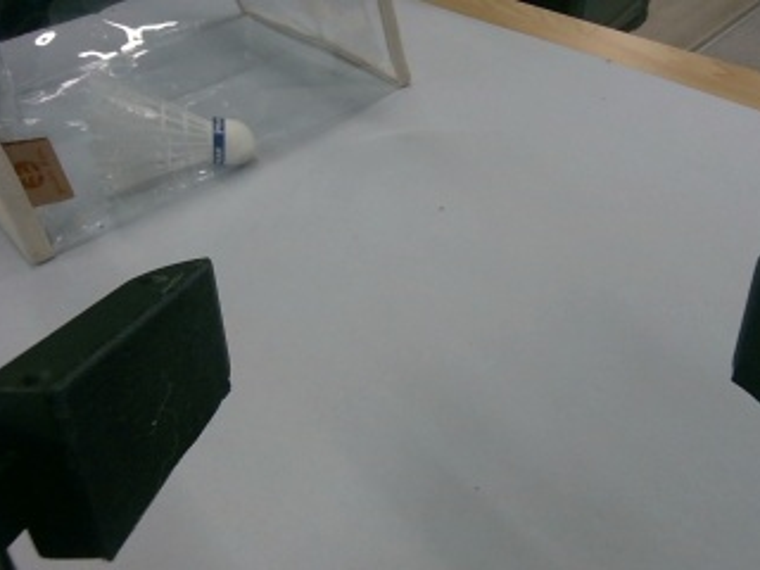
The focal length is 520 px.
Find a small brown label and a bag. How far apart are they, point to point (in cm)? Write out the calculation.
Small brown label: pixel (41, 172), depth ≈ 23.6 cm
Bag: pixel (5, 203), depth ≈ 23.2 cm
Offset in the image plane ≈ 2.0 cm
Depth offset = 23.6 - 23.2 = 0.4 cm
Total distance = sqrt(offset in the image plane^2 + depth offset^2) = sqrt(2.0^2 + 0.4^2) = 2.0 cm
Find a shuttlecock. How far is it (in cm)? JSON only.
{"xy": [165, 143], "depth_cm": 27.8}
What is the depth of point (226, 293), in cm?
23.9
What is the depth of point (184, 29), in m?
0.429
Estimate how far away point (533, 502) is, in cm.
17.4
